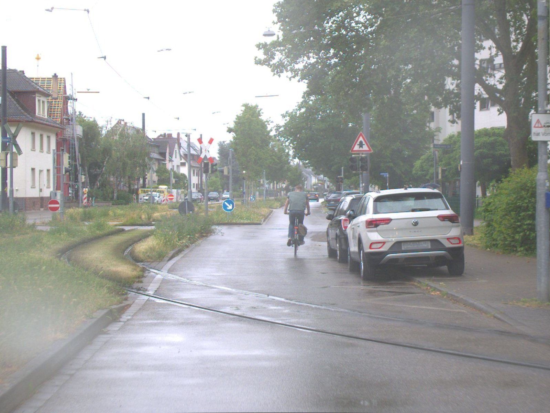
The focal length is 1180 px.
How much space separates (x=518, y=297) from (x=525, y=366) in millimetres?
6058

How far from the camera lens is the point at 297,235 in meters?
28.1

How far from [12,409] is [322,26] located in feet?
120

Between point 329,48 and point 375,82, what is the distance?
2103 millimetres

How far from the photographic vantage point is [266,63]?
149ft

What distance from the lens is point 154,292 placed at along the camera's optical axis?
1748 cm

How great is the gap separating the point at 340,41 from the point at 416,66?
127 inches

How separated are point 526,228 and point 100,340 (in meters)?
16.1

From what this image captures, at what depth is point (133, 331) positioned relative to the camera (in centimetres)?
1261

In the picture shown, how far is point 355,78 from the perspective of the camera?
42868 mm

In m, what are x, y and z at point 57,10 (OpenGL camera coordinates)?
(-4.90, 4.39, -26.51)

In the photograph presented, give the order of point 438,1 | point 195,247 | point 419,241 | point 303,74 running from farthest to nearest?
point 303,74 → point 438,1 → point 195,247 → point 419,241

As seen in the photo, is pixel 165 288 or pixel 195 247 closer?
pixel 165 288

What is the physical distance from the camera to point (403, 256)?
779 inches

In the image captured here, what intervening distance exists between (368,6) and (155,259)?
17.8 metres

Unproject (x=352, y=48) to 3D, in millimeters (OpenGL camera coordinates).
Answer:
(2863, 5797, -43648)

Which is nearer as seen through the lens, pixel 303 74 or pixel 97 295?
pixel 97 295

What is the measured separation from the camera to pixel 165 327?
13.0 meters

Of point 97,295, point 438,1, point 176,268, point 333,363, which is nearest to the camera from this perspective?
point 333,363

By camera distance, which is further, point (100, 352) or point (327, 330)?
point (327, 330)

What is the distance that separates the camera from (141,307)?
50.2 ft

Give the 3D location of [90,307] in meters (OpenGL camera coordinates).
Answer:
(-2.01, -1.10, -12.86)

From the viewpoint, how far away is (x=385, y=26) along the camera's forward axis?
4682cm
